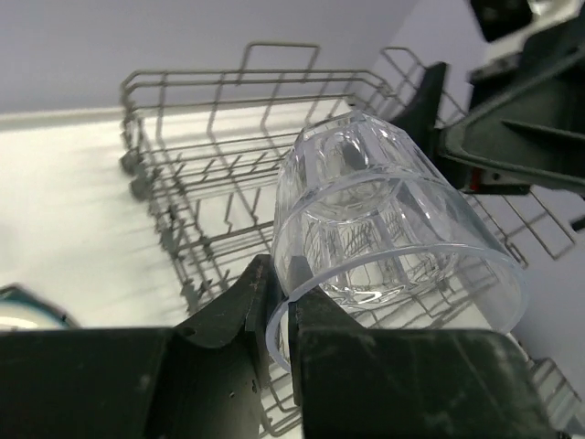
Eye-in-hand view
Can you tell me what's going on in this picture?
A black gripper is holding a clear, tilted cup in front of a metal wire rack, which stands on a white surface.
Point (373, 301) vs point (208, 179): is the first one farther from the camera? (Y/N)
N
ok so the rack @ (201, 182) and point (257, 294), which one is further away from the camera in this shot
rack @ (201, 182)
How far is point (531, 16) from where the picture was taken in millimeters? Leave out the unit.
240
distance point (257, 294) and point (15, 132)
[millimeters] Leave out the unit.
588
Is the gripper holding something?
Yes, a clear cup.
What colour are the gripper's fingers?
The gripper's fingers are black.
